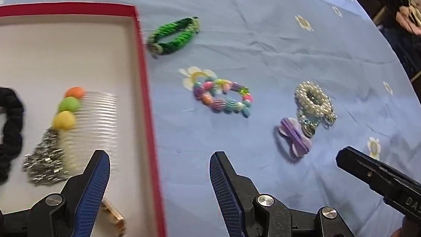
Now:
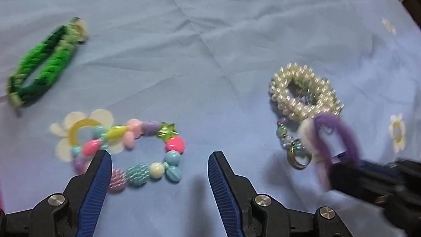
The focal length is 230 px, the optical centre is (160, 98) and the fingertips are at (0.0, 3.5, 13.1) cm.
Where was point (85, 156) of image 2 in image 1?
[203, 89]
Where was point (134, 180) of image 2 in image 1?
[227, 107]
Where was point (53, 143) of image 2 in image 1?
[181, 78]
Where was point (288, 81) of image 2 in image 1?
[307, 90]
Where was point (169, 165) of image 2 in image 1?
[245, 106]
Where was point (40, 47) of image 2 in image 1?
[173, 25]
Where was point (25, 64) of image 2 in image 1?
[162, 31]
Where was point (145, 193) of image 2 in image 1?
[231, 117]
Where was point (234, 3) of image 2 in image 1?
[281, 40]
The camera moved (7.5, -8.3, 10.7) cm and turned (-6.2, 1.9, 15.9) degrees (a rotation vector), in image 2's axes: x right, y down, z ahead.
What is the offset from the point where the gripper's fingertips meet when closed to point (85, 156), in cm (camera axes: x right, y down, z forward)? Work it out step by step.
Same point in image 1: (203, 89)
Lens distortion: small
Without the rotation = (203, 89) rotated by (6.2, -1.9, -15.9) degrees = (188, 54)
Shift in x = 188 - 85 = 103 px
Pixels from centre = 188 - 160 = 28 px
Depth = (focal length × move right - pixels from centre × move ahead) / shift = (230 × 7.5 - 28 × 10.7) / 103 = (1725 - 299.6) / 103 = 1425.4 / 103 = 13.8 cm
Right of the camera ≈ -4.8 cm
Down from the camera ≈ 3.7 cm
Offset = (right, down, depth) - fingertips = (-4.8, 3.7, 13.8) - (0.0, 3.5, 13.1) = (-4.8, 0.2, 0.7) cm
Between the fingers? maybe
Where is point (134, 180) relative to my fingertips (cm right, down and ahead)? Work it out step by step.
Same point in image 1: (227, 107)
Lens distortion: small
Without the rotation = (227, 107) rotated by (6.2, -1.9, -15.9) degrees = (216, 65)
Shift in y = 65 - 180 = -115 px
Pixels from centre = 65 - 98 = -33 px
Depth = (focal length × move down - pixels from centre × move ahead) / shift = (230 × (-8.3) - (-33) × 10.7) / (-115) = (-1909 - (-353.1)) / (-115) = -1555.9 / (-115) = 13.5 cm
Right of the camera ≈ -1.6 cm
Down from the camera ≈ 5.1 cm
Offset = (right, down, depth) - fingertips = (-1.6, 5.1, 13.5) - (0.0, 3.5, 13.1) = (-1.6, 1.6, 0.4) cm
Between the fingers? maybe
